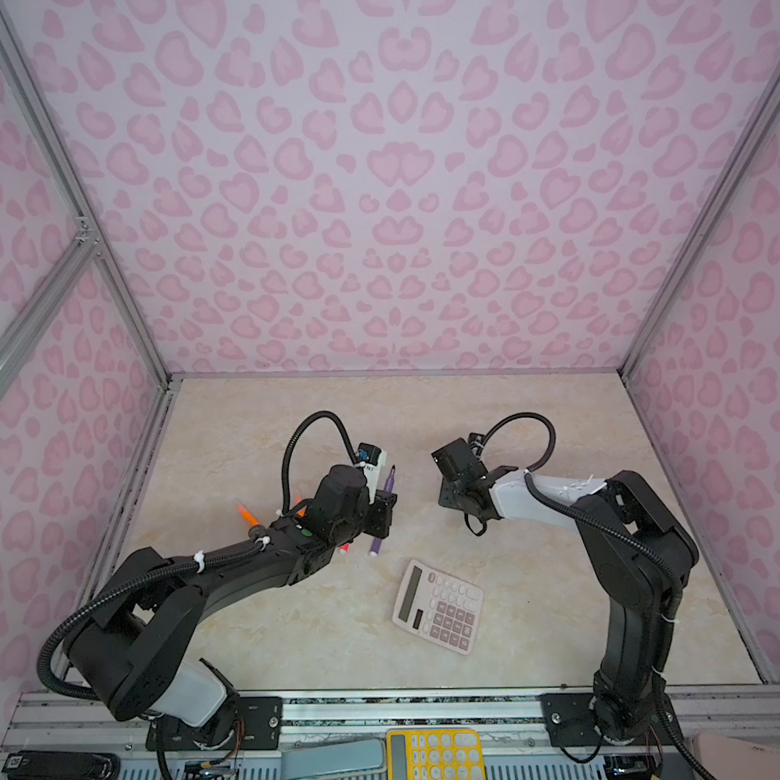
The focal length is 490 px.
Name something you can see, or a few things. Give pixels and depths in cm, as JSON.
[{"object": "pink white calculator", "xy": [442, 608], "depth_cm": 84.4}]
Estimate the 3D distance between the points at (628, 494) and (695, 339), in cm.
65.7
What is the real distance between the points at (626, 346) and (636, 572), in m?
0.860
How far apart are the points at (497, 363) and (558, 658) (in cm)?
69.8
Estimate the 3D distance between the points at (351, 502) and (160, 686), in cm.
31.3
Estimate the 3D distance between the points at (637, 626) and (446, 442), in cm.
57.8
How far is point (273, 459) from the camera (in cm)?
107.3
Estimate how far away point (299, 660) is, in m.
0.815
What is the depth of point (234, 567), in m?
0.531
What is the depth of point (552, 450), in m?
0.766
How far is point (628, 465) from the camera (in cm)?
106.7
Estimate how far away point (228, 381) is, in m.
1.227
